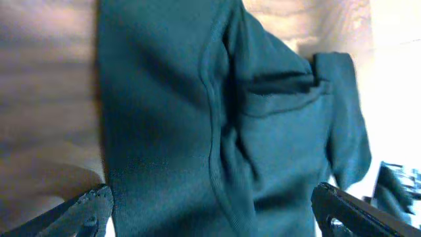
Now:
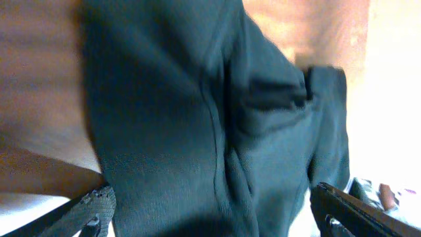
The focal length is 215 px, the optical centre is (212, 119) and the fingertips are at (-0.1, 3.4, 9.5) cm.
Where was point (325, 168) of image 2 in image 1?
[343, 148]
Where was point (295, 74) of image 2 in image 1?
[299, 63]
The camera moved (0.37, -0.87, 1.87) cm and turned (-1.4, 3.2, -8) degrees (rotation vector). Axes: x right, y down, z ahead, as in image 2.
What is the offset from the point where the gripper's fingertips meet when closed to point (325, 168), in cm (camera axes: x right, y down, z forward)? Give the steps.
Same point in image 1: (343, 148)
Lens distortion: small
With the camera's turn undone = (343, 148) rotated by (1.4, -3.2, 8) degrees = (322, 158)
Disparity in y = 158 - 168 = -10 px
Pixels from centre = 158 - 119 = 39 px
Depth = (focal length * move down - pixels from centre * move ahead) / disparity = (215 * (-0.87) - 39 * 1.87) / (-10) = (-187.05 - 72.93) / (-10) = -259.98 / (-10) = 26.0 cm
Right of the camera ~ 13.9 cm
Down from the camera ~ 6.1 cm
From the fingertips = (right, down, depth) - fingertips = (13.9, 6.1, 26.0) - (-0.1, 3.4, 9.5) = (14.0, 2.7, 16.5) cm
Would the fingertips close on that exact spot? no
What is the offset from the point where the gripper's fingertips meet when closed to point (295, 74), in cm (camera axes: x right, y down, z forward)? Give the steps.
Same point in image 1: (299, 63)
Lens distortion: small
With the camera's turn undone = (299, 63) rotated by (1.4, -3.2, 8) degrees = (293, 70)
Disparity in y = 70 - 74 = -4 px, too small to triangulate
Depth ~ 21.4 cm
Right of the camera = (x - centre x) * depth / focal length = (295 - 212) * 21.4 / 215 = 8.3 cm
Down from the camera = (y - centre y) * depth / focal length = (74 - 119) * 21.4 / 215 = -4.5 cm
From the fingertips = (right, down, depth) - fingertips = (8.3, -4.5, 21.4) - (-0.1, 3.4, 9.5) = (8.4, -7.9, 11.9) cm
Would the fingertips close on that exact spot? no
